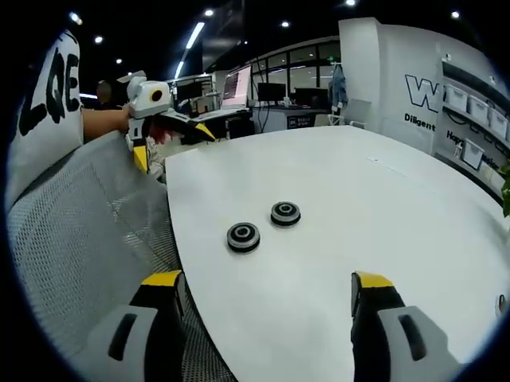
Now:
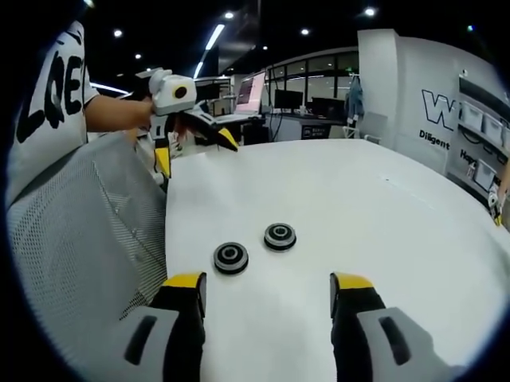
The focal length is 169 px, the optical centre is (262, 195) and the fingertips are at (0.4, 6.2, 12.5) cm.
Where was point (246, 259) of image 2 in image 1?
[258, 237]
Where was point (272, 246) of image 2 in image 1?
[278, 222]
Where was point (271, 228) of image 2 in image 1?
[277, 206]
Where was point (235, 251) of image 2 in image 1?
[247, 230]
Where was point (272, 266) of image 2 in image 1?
[280, 241]
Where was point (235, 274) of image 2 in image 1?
[249, 251]
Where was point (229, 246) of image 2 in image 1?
[241, 226]
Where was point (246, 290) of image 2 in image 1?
[260, 266]
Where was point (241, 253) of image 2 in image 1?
[253, 231]
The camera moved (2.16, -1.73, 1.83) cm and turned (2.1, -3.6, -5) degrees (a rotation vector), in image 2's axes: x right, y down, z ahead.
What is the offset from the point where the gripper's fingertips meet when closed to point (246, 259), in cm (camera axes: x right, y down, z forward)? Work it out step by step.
In image 1: (258, 237)
Lens distortion: small
Without the rotation = (258, 237) rotated by (-2.1, 3.6, 5) degrees = (265, 244)
Shift in x = 265 - 246 = 19 px
Pixels from centre = 265 - 262 = 3 px
Depth = (focal length * move right - pixels from centre * move ahead) / shift = (169 * 2.16 - 3 * 1.83) / 19 = (365.04 - 5.49) / 19 = 359.55 / 19 = 18.9 cm
Right of the camera ~ -1.9 cm
Down from the camera ~ 7.7 cm
From the fingertips = (right, down, depth) - fingertips = (-1.9, 7.7, 18.9) - (0.4, 6.2, 12.5) = (-2.3, 1.5, 6.4) cm
Is that point where the fingertips would close? no
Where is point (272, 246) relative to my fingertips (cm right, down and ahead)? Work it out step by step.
In image 1: (278, 222)
Lens distortion: small
Without the rotation = (278, 222) rotated by (-2.1, 3.6, 5) degrees = (286, 230)
Shift in y = 230 - 246 = -16 px
Pixels from centre = 230 - 195 = 35 px
Depth = (focal length * move down - pixels from centre * move ahead) / shift = (169 * (-1.73) - 35 * 1.83) / (-16) = (-292.37 - 64.05) / (-16) = -356.42 / (-16) = 22.3 cm
Right of the camera ~ 1.3 cm
Down from the camera ~ 7.0 cm
From the fingertips = (right, down, depth) - fingertips = (1.3, 7.0, 22.3) - (0.4, 6.2, 12.5) = (0.9, 0.8, 9.8) cm
Is that point where the fingertips would close? no
